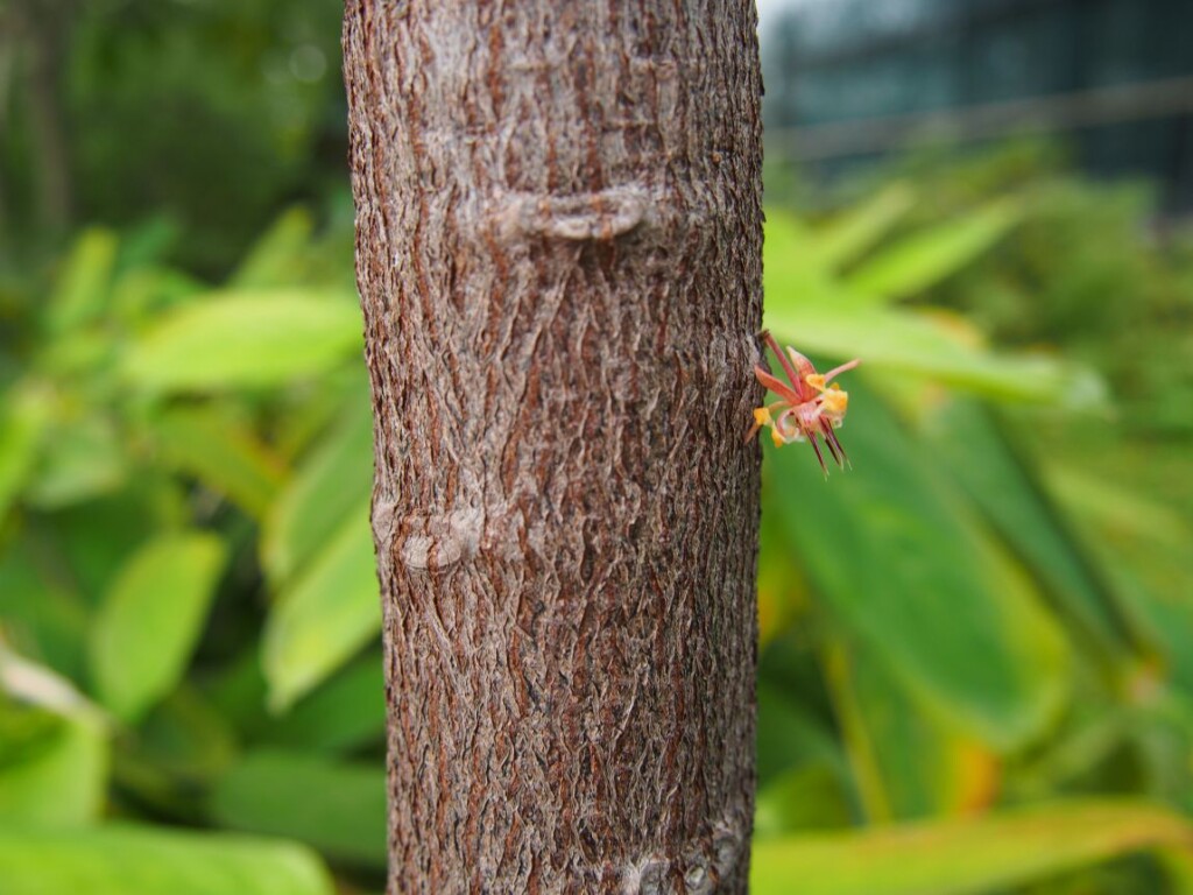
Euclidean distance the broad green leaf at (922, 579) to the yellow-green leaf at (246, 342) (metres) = 0.192
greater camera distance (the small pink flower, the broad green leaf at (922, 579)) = broad green leaf
